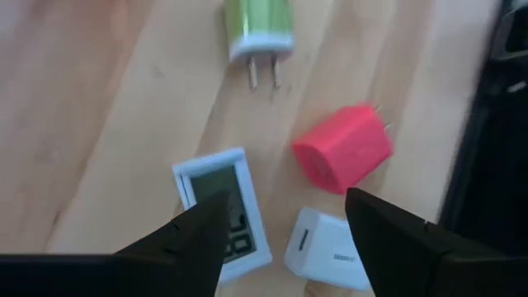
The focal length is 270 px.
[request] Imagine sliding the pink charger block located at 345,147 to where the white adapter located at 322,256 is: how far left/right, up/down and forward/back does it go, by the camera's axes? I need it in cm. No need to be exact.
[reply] left 1 cm / down 6 cm / forward 1 cm
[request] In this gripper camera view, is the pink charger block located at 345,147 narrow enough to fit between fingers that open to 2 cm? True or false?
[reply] false
